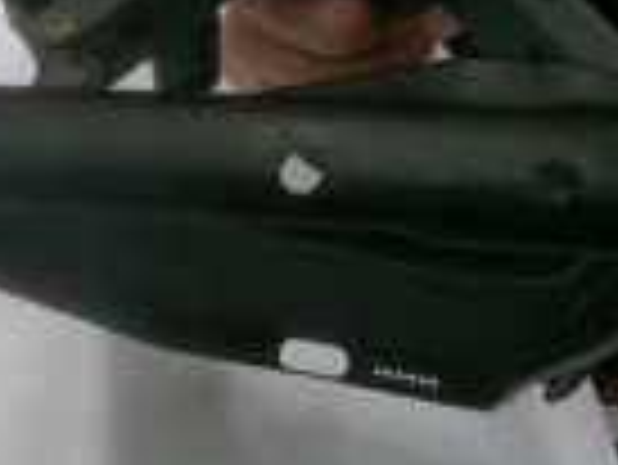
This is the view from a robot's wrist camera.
### Estimate the distance from the camera to the point at (403,449). In inches, please.
10.1 in

### Give an estimate of the distance between the point at (299,146) and the point at (133,6). In inches, please.
4.3 in

### Quick one: depth of the point at (133,6)? In inches, please.
6.9 in

### Is the point at (250,146) more than 1 in from where the picture was taken?
yes

### What is the distance between the camera and the point at (106,6)? In inches, please.
6.8 in

### What is the distance between the camera and the point at (173,200)? In inches, please.
3.6 in

